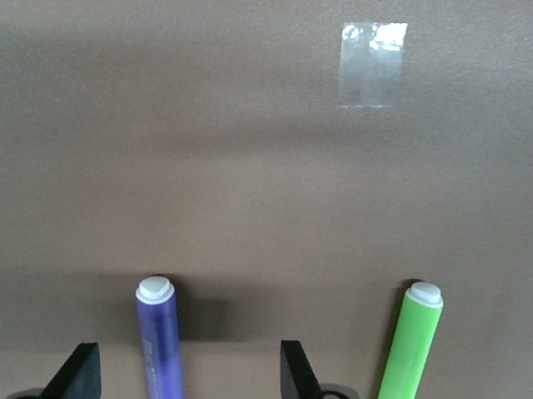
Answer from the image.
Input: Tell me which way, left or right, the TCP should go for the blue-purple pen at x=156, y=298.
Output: Left.
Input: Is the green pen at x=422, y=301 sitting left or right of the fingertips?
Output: Right.
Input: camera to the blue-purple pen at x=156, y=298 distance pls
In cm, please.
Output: Approx. 16.4 centimetres.
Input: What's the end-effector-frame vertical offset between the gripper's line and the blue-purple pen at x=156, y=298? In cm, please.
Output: Up: 2.4 centimetres.
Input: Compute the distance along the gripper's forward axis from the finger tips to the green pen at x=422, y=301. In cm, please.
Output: Approx. 1.6 centimetres.
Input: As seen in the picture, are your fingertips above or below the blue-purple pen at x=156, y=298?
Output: Below.
